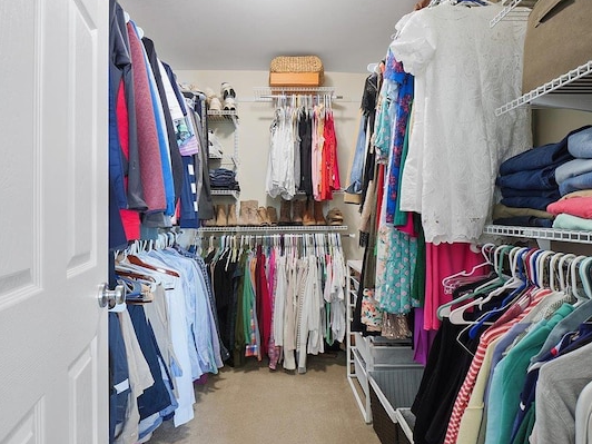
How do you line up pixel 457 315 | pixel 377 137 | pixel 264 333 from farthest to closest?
pixel 264 333 > pixel 377 137 > pixel 457 315

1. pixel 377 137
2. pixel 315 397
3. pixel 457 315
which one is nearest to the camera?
pixel 457 315

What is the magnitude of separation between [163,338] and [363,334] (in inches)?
38.1

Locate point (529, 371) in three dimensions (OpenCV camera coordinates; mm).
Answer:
(482, 309, 860)

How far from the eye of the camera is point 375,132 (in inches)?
68.9

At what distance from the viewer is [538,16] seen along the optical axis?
1201mm

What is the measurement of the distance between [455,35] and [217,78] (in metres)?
2.57

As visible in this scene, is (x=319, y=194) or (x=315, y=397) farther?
(x=319, y=194)

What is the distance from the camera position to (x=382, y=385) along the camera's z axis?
212 cm

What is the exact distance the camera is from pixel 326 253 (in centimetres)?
324

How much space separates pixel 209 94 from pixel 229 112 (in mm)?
223

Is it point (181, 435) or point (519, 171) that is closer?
point (519, 171)

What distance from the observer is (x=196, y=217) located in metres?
2.07

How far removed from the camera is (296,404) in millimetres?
2519

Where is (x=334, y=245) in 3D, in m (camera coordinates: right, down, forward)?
(0.31, 0.19, 3.26)

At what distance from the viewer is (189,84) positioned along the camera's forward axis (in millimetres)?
3532

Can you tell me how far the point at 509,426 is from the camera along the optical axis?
906mm

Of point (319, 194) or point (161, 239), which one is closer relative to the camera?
point (161, 239)

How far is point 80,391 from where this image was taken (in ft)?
2.57

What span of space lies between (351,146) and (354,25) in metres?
1.13

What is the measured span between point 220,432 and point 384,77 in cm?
197

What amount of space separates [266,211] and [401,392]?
1832mm

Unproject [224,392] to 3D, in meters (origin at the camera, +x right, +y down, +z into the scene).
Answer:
(-0.48, 1.14, 2.69)
